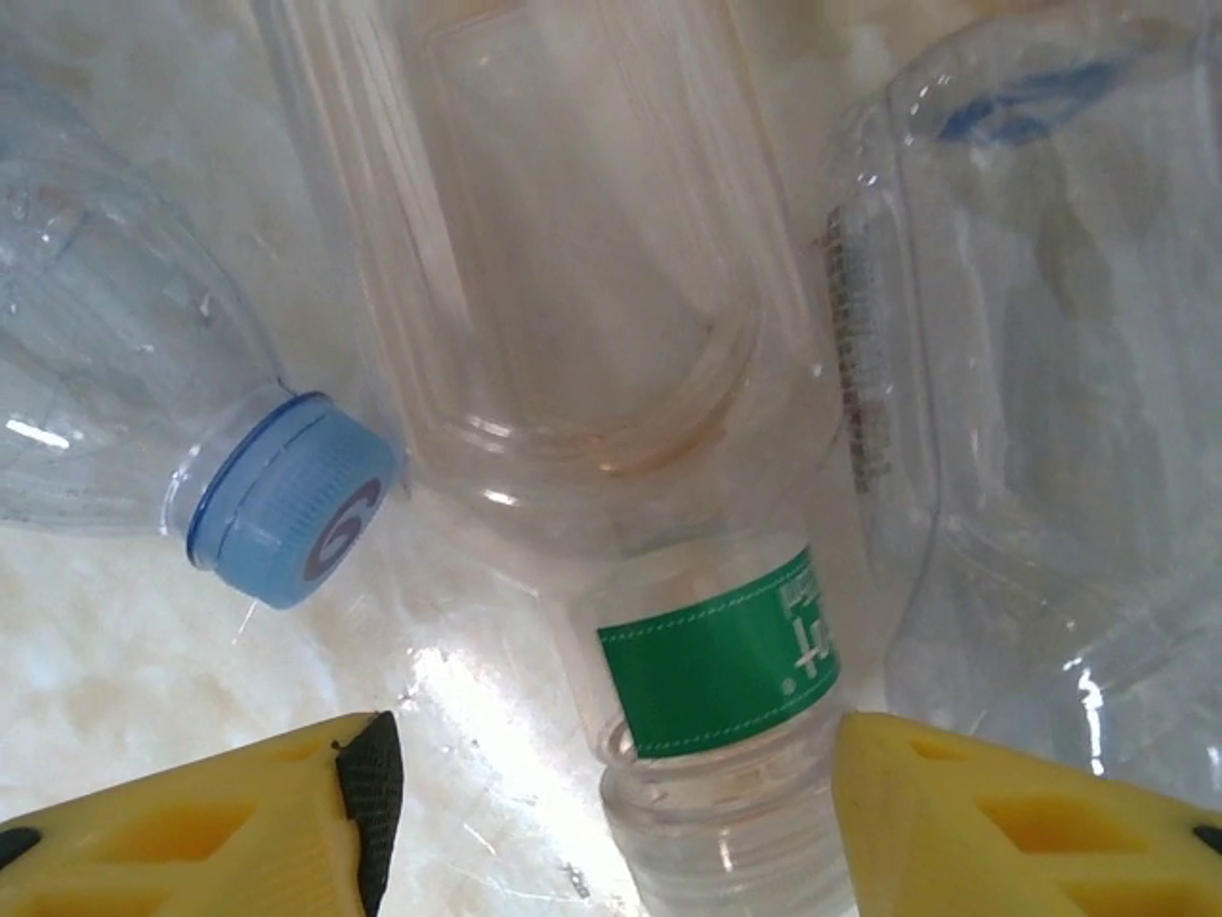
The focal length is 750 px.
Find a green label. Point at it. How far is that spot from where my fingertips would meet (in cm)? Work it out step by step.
Where the fingertips would meet: at (616, 750), depth ≈ 9.3 cm
Green label: at (711, 673), depth ≈ 9.4 cm
Forward = object depth - fingertip depth = 9.4 - 9.3 = 0.1 cm
Right of the fingertips ≈ 1.2 cm
Down from the fingertips ≈ -0.9 cm
Total distance = sqrt(forward^2 + right^2 + down^2) = sqrt(0.1^2 + 1.2^2 + (-0.9)^2) = 1.5 cm
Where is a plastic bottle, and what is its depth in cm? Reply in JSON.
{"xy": [545, 176], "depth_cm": 14.0}
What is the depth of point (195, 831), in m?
0.071
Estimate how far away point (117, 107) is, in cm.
14.9
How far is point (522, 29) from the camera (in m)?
0.139
